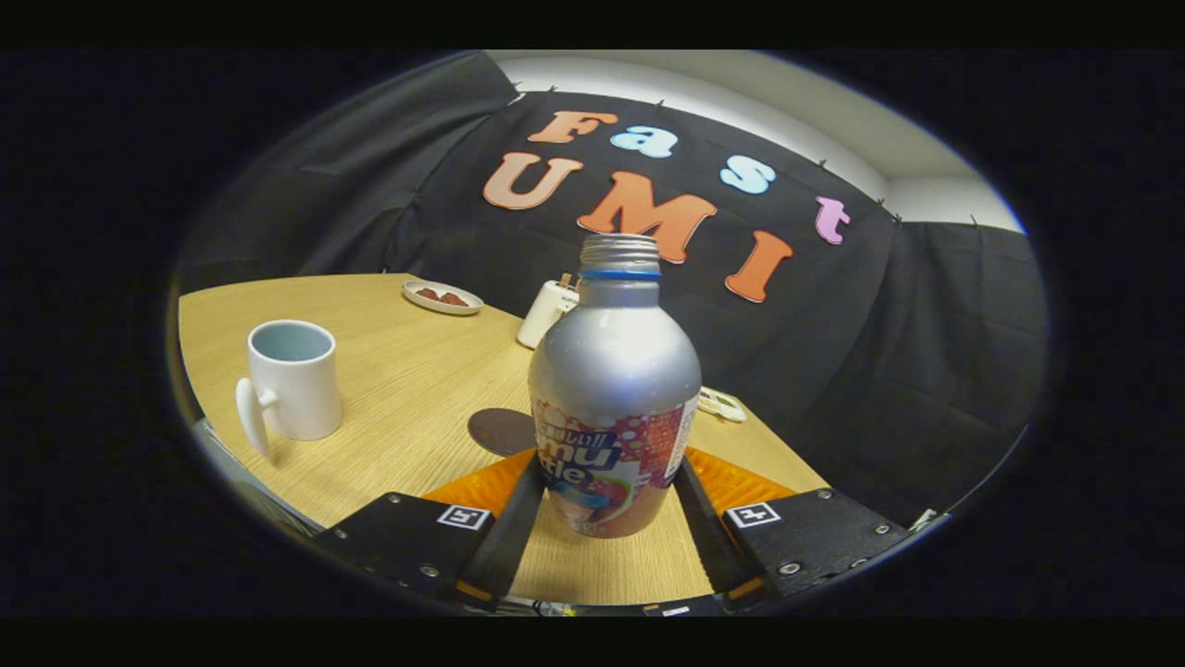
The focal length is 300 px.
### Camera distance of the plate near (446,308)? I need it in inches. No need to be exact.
25

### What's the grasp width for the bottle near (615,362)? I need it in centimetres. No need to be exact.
6

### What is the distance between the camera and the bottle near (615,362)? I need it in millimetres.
93

